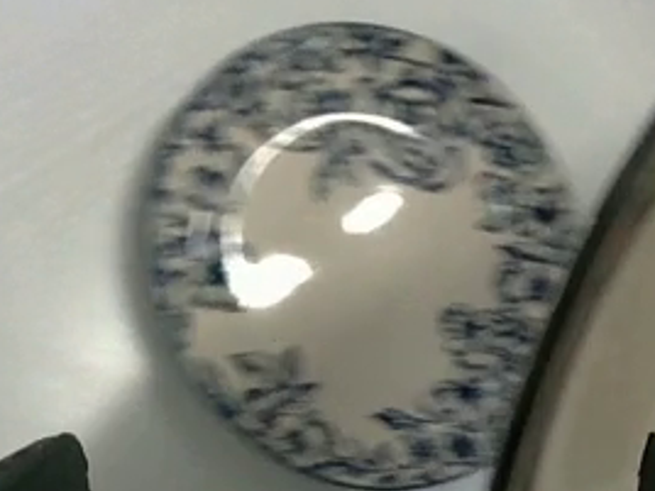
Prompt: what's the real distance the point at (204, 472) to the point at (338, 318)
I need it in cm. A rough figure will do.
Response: about 9 cm

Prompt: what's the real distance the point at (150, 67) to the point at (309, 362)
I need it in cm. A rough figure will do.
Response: about 15 cm

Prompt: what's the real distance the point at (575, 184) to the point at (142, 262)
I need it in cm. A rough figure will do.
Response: about 23 cm

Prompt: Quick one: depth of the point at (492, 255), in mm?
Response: about 473 mm

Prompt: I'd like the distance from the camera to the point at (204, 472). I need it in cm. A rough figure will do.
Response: about 40 cm

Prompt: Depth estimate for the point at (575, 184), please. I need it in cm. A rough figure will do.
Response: about 51 cm

